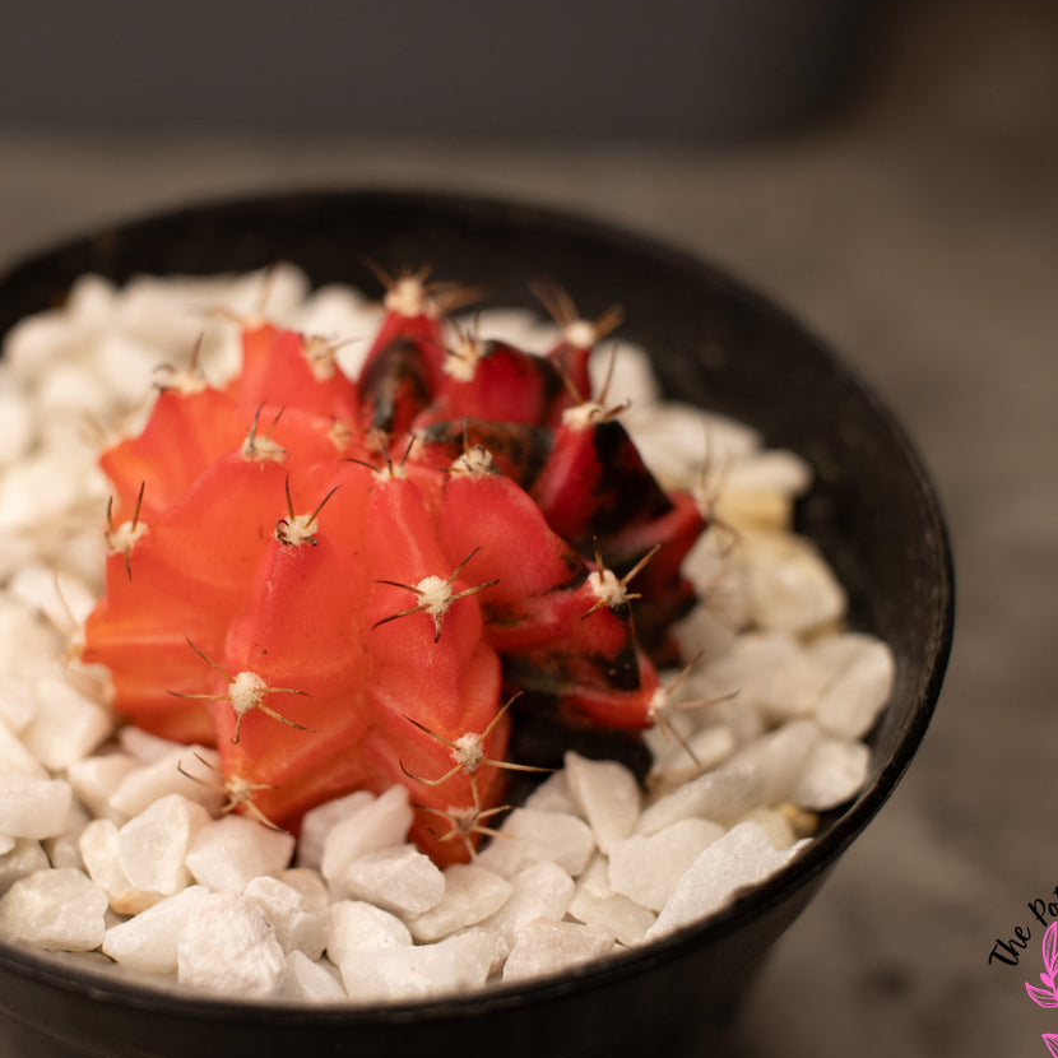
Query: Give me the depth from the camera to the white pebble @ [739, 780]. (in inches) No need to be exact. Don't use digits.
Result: six inches
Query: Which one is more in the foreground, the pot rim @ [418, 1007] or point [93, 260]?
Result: the pot rim @ [418, 1007]
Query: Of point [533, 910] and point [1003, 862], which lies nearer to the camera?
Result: point [533, 910]
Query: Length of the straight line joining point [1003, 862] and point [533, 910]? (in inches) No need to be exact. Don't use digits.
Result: three inches
